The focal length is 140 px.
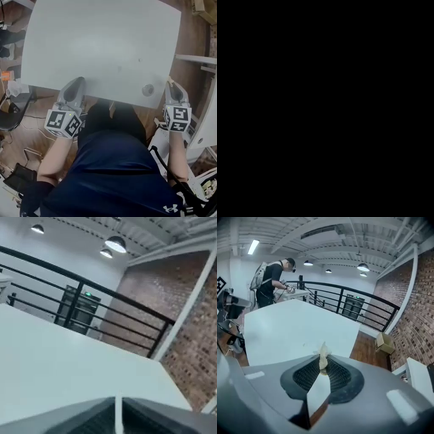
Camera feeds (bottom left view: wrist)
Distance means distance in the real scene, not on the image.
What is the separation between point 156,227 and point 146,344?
8.925 feet

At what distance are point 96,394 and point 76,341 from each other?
0.237 m

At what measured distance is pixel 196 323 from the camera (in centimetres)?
162.9

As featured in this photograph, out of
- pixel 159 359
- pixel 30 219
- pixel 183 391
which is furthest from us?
pixel 30 219

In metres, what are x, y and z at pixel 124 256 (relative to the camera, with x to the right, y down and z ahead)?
(0.644, -2.762, 5.124)

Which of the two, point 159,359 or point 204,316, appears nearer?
point 204,316

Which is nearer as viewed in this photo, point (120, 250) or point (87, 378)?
point (87, 378)

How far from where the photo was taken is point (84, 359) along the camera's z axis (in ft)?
1.337

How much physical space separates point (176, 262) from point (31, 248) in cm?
497.5

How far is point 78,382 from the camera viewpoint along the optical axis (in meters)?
0.301

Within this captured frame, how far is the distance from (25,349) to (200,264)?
2528mm

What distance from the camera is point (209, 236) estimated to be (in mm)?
1582

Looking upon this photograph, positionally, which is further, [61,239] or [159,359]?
[61,239]

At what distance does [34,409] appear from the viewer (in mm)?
189

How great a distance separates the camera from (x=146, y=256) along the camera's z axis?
3843 mm

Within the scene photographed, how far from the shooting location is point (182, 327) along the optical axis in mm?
1856

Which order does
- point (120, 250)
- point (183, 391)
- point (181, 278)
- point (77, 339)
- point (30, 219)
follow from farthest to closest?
1. point (30, 219)
2. point (120, 250)
3. point (181, 278)
4. point (183, 391)
5. point (77, 339)

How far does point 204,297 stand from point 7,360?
2107 mm

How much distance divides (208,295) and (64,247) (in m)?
4.945

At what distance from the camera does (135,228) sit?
3.327 metres

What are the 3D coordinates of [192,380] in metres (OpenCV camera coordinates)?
(0.979, 0.639, 1.364)

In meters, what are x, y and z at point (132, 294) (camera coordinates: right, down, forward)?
(0.754, -0.957, 4.127)

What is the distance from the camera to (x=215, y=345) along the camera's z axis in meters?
1.268
